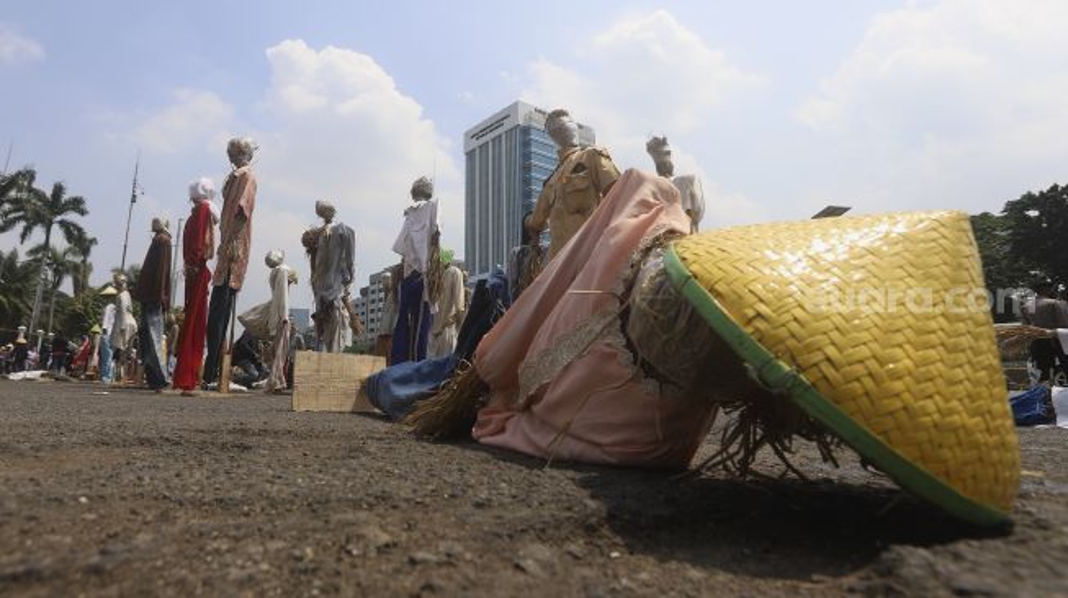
Question: Checking: how far is the straw bundle seen at (450, 407) from my camera right now, in inches? No need to be exact.
Answer: 58

